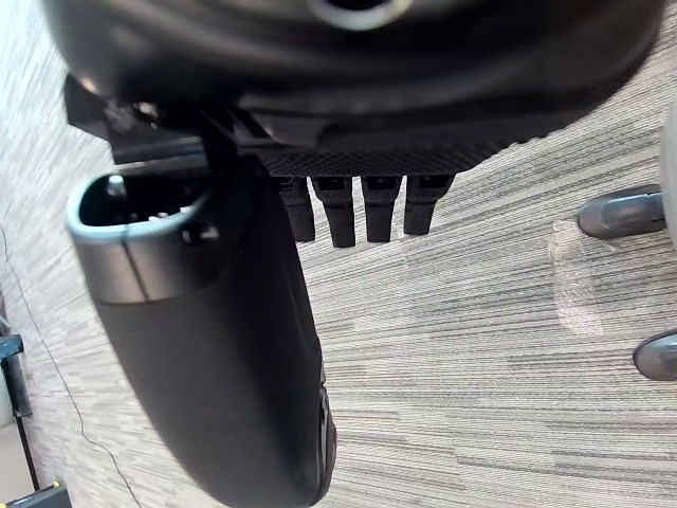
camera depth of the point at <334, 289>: 73.1 centimetres.
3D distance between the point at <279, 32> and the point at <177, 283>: 3.5 centimetres.
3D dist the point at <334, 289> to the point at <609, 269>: 49.2 centimetres.
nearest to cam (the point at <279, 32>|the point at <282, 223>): The point at <279, 32>.
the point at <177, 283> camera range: 4.6 centimetres.
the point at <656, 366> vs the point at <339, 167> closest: The point at <339, 167>.
